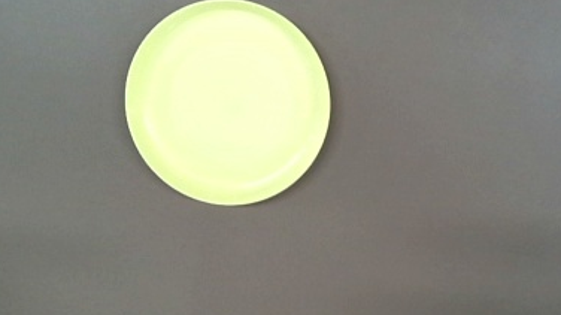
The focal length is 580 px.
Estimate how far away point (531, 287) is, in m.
0.566
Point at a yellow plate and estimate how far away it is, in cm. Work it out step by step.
Position in the image: (230, 100)
Edge pixels: (126, 102), (330, 102)
Apparent span = 330 - 126 = 204 px
Real span ≈ 18.6 cm
Depth = focal length × real span / apparent span = 580 × 18.6 / 204 = 52.9 cm
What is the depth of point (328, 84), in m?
0.534
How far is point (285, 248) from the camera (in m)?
0.564
